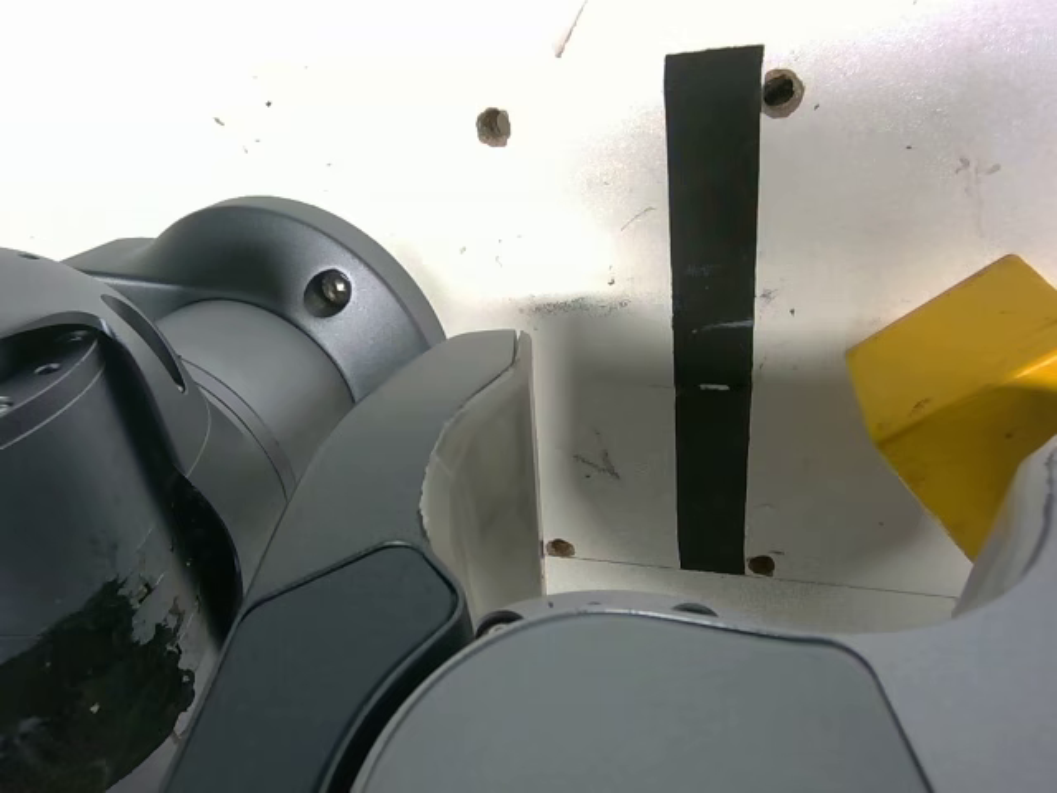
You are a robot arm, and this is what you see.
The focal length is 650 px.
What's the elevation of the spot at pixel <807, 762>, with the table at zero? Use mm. 126
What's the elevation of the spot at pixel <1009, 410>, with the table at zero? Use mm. 40
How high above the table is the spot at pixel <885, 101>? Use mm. 0
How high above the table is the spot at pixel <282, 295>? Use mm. 21
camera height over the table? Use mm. 157
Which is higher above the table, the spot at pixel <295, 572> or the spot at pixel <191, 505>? spot at pixel <295, 572>
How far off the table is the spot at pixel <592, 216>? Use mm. 0
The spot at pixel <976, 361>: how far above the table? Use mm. 32
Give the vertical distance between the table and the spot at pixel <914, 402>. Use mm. 34
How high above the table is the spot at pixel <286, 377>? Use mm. 37
